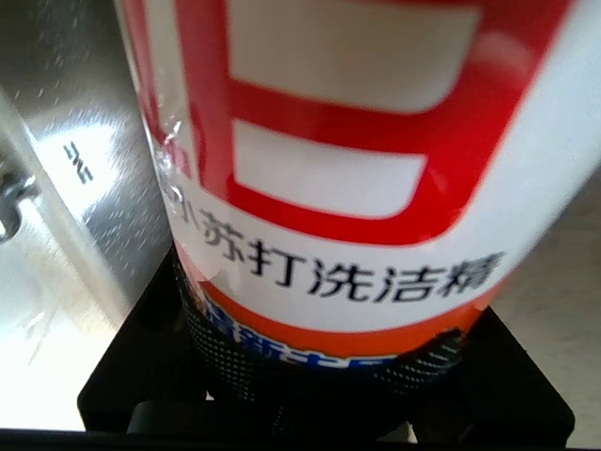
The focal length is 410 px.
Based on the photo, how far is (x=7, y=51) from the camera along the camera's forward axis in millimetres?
352

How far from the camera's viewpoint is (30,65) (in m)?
0.369

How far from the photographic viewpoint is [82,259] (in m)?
0.456

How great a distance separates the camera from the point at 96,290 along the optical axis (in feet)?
1.608

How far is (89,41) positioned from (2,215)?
7.73 inches

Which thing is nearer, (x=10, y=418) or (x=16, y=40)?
(x=16, y=40)

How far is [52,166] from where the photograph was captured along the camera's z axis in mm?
405

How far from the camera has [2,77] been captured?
353 mm

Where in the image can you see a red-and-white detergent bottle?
(350, 163)

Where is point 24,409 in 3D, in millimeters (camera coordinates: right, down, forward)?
(-389, 261, 536)

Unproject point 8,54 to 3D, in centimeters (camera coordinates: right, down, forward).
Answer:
(-26.9, -15.8, 35.2)

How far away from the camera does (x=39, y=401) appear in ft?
1.804

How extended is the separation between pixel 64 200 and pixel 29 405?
332mm

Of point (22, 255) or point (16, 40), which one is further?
point (22, 255)

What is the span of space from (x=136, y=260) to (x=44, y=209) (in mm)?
129

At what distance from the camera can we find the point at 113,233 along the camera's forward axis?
0.476 m

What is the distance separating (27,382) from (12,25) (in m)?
0.455
